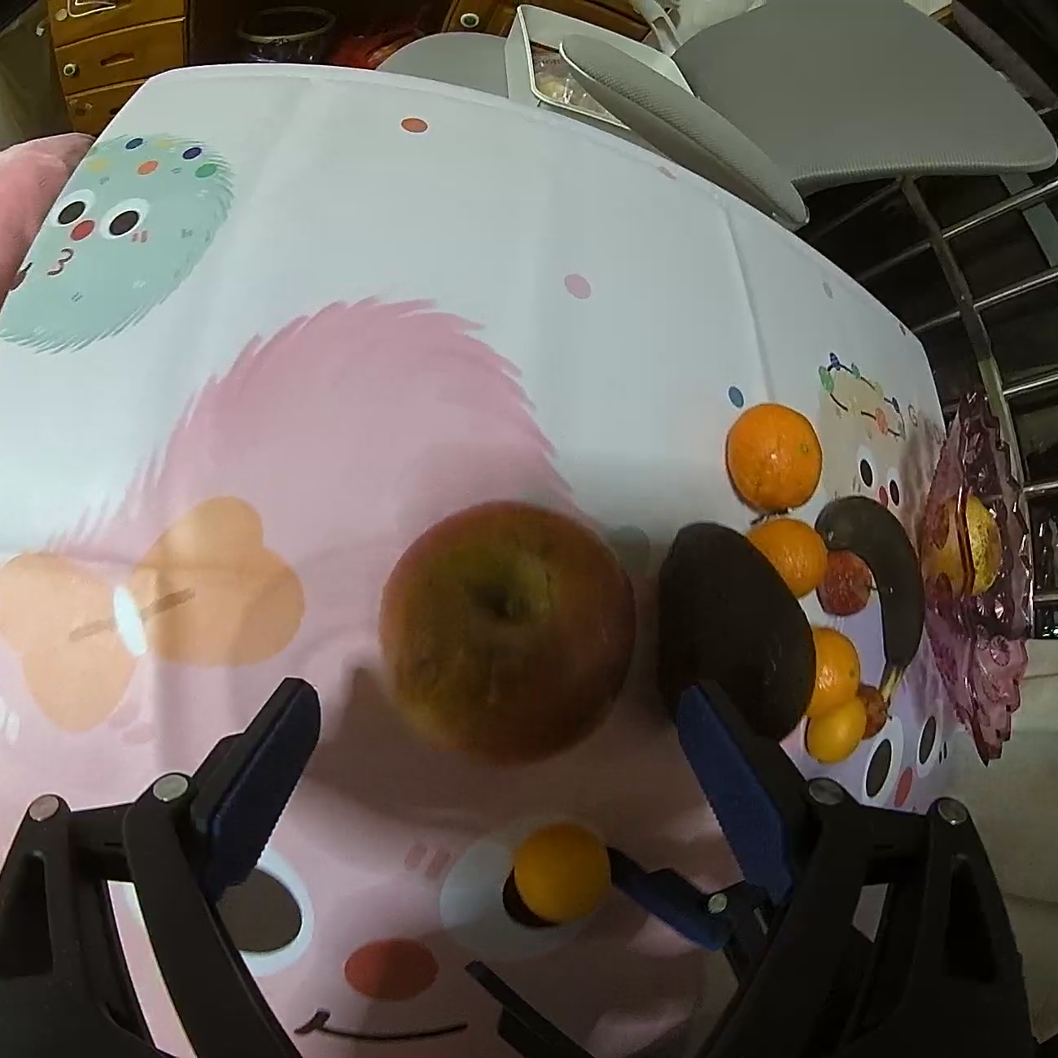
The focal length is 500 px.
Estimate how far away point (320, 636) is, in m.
0.14
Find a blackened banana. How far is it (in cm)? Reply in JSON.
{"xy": [883, 570], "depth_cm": 22.6}
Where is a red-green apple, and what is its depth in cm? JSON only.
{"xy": [509, 631], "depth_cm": 10.1}
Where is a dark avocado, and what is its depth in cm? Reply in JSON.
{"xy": [736, 618], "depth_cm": 13.6}
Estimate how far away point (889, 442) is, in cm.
26.7
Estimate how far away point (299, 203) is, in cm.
14.5
